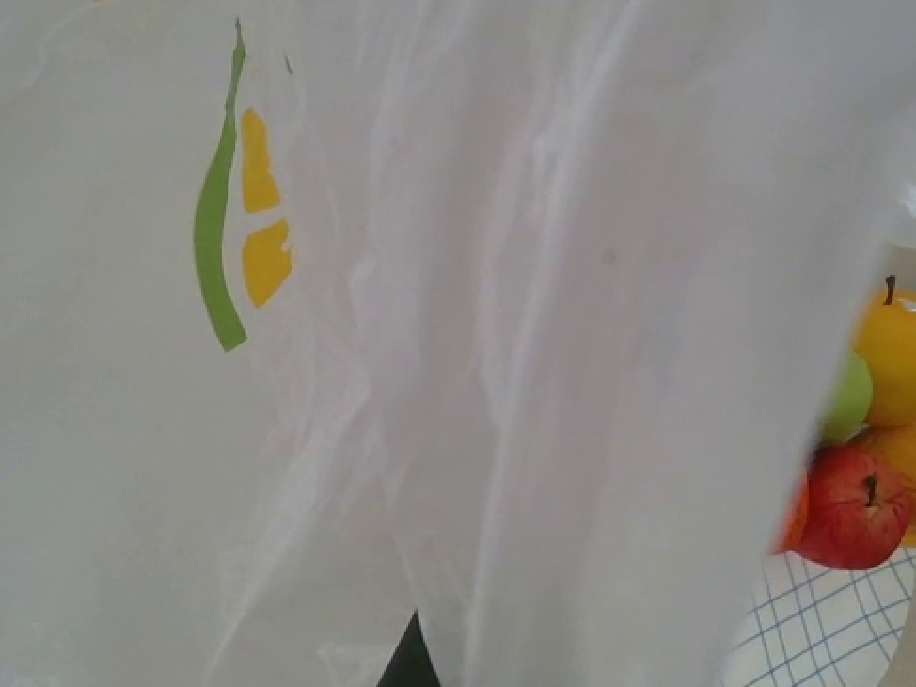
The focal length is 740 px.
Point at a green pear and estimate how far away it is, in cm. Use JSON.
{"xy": [854, 384], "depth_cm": 34.9}
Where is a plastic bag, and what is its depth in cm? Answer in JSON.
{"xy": [307, 313], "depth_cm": 29.5}
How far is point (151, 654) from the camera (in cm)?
25.5
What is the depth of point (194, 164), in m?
0.294
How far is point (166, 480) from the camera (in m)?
0.272
